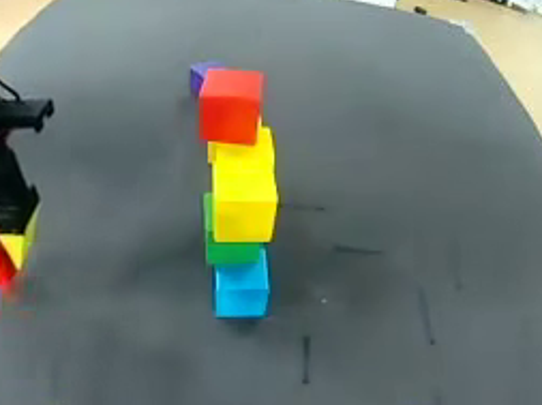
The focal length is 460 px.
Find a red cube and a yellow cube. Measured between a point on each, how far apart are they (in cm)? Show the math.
Red cube: pixel (230, 95), depth ~ 21.5 cm
Yellow cube: pixel (245, 189), depth ~ 21.6 cm
Difference across the image ~ 4.9 cm
Depth difference = 21.6 - 21.5 = 0.1 cm
Straight-line distance = sqrt(difference across the image**2 + depth difference**2) = sqrt(4.9**2 + 0.1**2) = 4.9 cm
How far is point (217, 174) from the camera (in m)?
0.222
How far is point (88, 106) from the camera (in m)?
0.400
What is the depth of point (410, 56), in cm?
51.4
